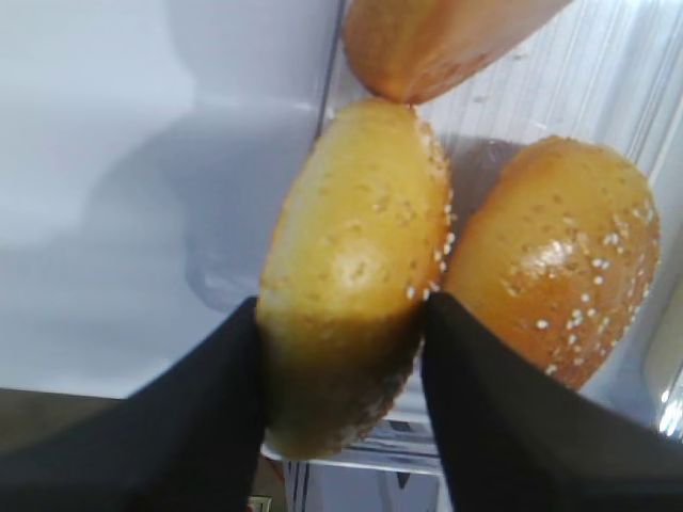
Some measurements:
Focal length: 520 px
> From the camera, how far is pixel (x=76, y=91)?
16.3 centimeters
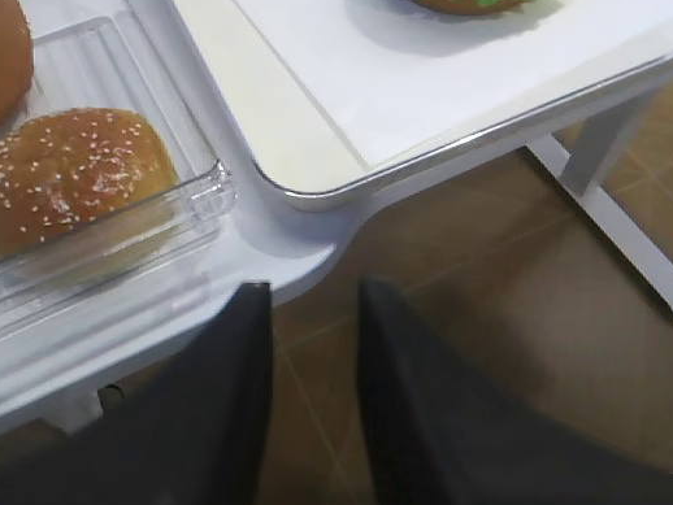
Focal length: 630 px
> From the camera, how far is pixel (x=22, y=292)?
24.0 centimeters
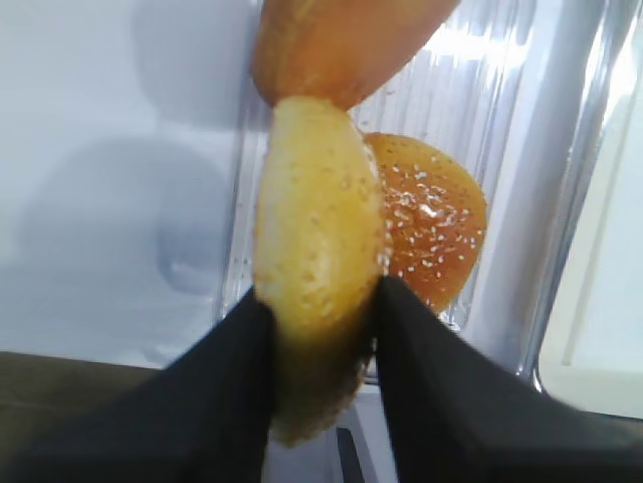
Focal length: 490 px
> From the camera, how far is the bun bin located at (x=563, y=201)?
22.9 centimeters
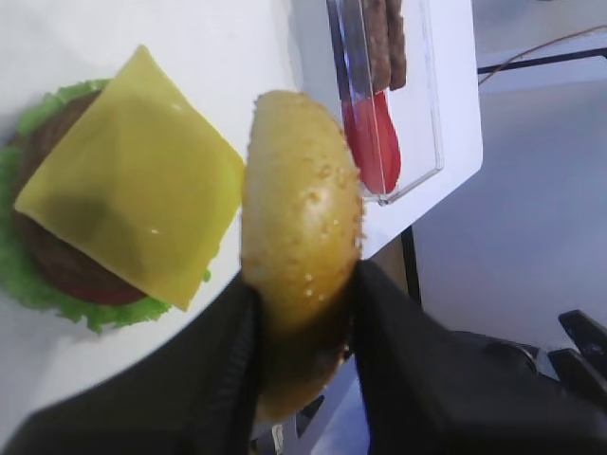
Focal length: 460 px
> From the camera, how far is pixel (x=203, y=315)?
8.9 centimeters
